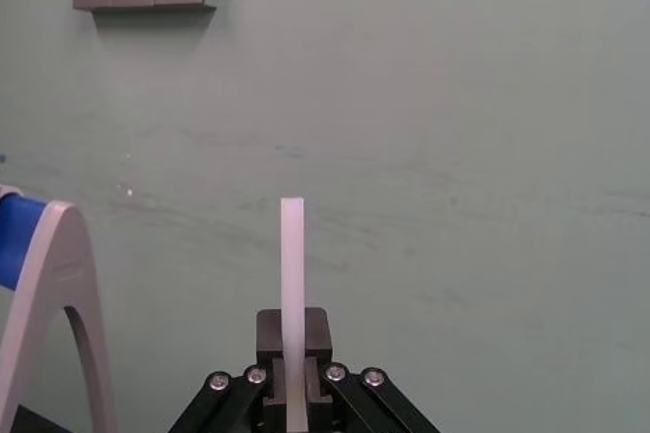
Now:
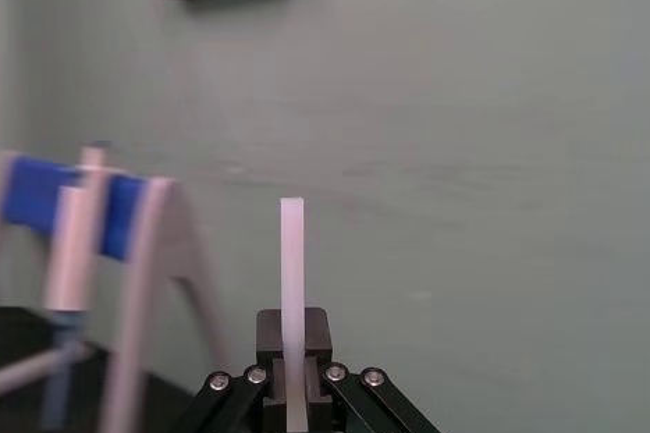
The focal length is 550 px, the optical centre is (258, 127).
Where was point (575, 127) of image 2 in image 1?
[454, 182]
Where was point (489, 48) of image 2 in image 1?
[386, 101]
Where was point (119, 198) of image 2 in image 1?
[8, 218]
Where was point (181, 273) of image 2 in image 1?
[69, 301]
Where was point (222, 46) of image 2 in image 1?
[130, 67]
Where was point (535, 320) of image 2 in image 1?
[405, 359]
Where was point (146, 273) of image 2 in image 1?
[33, 300]
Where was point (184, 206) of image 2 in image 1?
[80, 232]
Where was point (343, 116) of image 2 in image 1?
[244, 150]
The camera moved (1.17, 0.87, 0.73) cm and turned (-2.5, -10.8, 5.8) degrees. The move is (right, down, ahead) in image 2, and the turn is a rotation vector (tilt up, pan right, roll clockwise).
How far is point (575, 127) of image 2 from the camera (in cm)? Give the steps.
In image 1: (454, 182)
Lens distortion: small
Corrected for the turn = (454, 182) rotated by (2.5, 10.8, -5.8) degrees = (584, 134)
Disparity in x = 584 - 575 = 9 px, too small to triangulate
Depth by eye: about 57.2 cm
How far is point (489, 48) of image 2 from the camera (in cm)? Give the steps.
In image 1: (386, 101)
Lens distortion: small
Corrected for the turn = (386, 101) rotated by (2.5, 10.8, -5.8) degrees = (497, 55)
Disparity in x = 497 - 489 = 8 px, too small to triangulate
Depth by eye: about 62.0 cm
